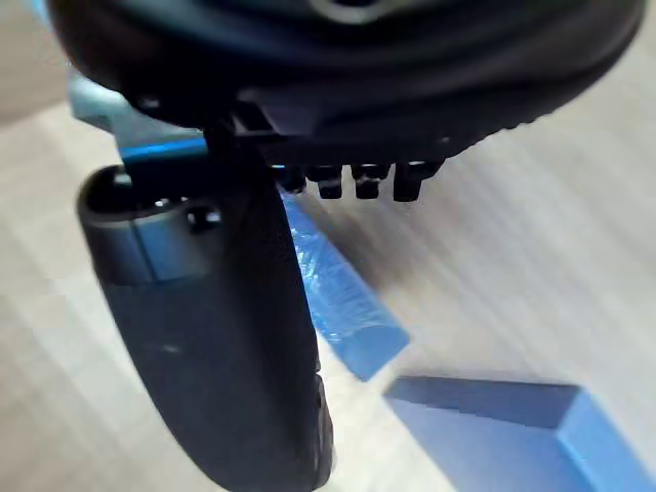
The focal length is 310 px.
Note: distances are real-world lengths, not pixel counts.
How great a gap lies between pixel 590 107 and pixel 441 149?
0.12 m

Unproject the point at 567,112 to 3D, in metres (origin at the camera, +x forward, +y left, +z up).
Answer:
(0.145, -0.109, 0.065)

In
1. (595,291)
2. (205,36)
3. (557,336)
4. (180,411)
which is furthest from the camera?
(557,336)

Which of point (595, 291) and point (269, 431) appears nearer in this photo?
point (269, 431)

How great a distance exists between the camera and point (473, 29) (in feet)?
0.13

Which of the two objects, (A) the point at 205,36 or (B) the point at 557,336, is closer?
(A) the point at 205,36

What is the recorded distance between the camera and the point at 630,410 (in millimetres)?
196

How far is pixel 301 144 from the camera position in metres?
0.06

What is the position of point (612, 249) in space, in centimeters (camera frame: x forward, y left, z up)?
(16.4, -14.8, 0.0)

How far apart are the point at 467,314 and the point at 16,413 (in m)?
0.39

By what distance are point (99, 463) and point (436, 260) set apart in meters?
0.34

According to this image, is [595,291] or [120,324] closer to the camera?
[120,324]

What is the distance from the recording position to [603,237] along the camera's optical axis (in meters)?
0.16

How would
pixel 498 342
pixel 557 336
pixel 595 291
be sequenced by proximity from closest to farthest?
pixel 595 291 < pixel 557 336 < pixel 498 342

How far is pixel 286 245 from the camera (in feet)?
0.24

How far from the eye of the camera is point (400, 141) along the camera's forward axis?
61 millimetres

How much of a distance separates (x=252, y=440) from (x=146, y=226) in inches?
2.06

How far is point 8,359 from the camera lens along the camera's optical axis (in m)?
0.26

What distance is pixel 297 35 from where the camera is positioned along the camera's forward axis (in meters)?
0.04

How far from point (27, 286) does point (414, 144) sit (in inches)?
14.61

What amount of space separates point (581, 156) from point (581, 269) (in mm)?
70

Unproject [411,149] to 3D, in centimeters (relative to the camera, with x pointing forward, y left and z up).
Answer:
(6.5, -1.6, 2.1)

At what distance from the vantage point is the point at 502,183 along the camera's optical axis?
188 mm
